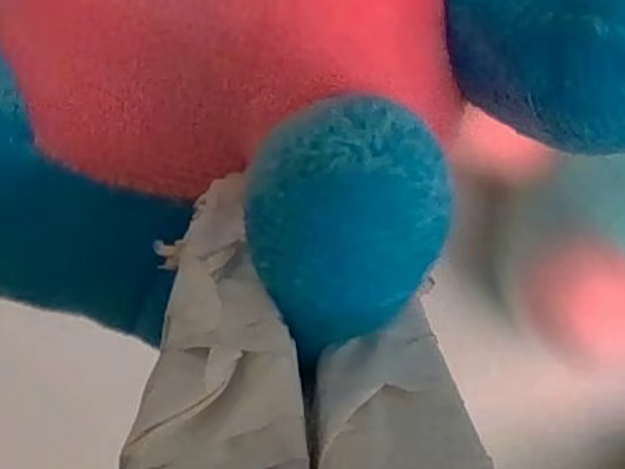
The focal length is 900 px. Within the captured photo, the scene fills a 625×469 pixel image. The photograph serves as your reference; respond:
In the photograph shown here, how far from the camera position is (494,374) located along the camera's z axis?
362 millimetres

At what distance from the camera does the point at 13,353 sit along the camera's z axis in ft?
1.012

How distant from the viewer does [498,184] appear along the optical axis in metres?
0.354

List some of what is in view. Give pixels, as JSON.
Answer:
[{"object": "small teal plush toy", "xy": [223, 0]}]

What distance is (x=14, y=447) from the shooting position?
0.298 metres

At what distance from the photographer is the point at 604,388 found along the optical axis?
372 millimetres

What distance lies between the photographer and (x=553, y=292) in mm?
330

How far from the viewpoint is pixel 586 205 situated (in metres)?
0.333
